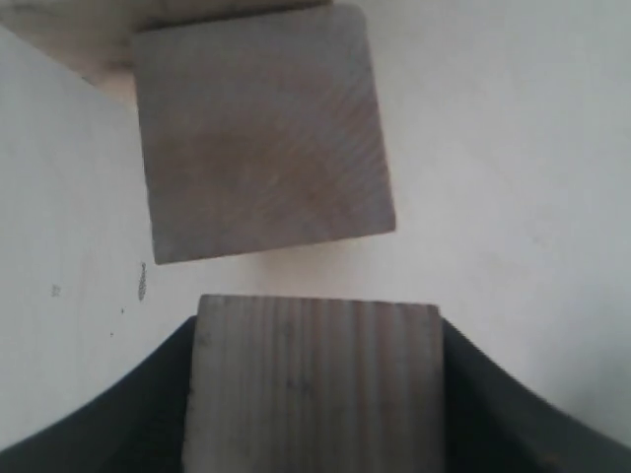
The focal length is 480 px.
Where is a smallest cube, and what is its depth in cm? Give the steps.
Position in the image: (263, 153)
Endpoints: (143, 149), (379, 116)
Size in pixels = √((379 − 143)² + (149 − 116)²) = 238 px
Real size ≈ 6.1 cm
Depth = focal length × real size ÷ size in pixels = 480 × 6.1 ÷ 238 = 12.3 cm
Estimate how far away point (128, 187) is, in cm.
19.2
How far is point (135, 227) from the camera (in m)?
0.191
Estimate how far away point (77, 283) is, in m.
0.190
